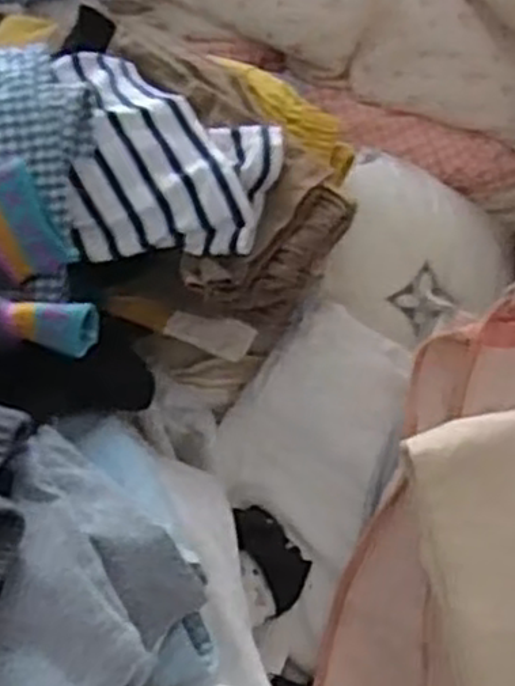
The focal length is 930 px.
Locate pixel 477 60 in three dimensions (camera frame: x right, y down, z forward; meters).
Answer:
(0.176, -0.227, 0.766)

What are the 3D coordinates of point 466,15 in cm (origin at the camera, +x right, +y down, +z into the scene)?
(16.7, -26.2, 76.6)

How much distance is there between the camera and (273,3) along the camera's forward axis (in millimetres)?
767

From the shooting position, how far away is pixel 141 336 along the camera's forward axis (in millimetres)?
763

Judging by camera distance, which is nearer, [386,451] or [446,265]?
[386,451]

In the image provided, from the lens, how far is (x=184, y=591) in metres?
0.505

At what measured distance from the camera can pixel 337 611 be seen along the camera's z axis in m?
0.645

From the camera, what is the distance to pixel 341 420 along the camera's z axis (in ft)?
2.176

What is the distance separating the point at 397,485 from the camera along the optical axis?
0.631m

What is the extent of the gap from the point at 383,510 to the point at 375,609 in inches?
2.63

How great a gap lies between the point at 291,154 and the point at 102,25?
0.595 ft

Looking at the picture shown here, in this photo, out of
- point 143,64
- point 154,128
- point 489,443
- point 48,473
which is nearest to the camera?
point 48,473

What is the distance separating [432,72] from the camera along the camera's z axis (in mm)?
769

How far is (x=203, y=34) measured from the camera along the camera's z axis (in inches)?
32.46

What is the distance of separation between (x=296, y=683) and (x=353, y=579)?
0.080 metres

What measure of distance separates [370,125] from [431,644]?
0.435 m

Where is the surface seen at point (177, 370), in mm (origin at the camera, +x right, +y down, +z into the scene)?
(-65, 22, 748)

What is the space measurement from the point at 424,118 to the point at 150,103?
0.261m

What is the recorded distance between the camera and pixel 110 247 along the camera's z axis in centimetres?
63.7

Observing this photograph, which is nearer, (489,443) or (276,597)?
(489,443)

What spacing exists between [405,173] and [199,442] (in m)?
0.261

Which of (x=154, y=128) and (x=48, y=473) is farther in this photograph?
(x=154, y=128)

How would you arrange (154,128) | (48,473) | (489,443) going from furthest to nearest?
(154,128), (489,443), (48,473)
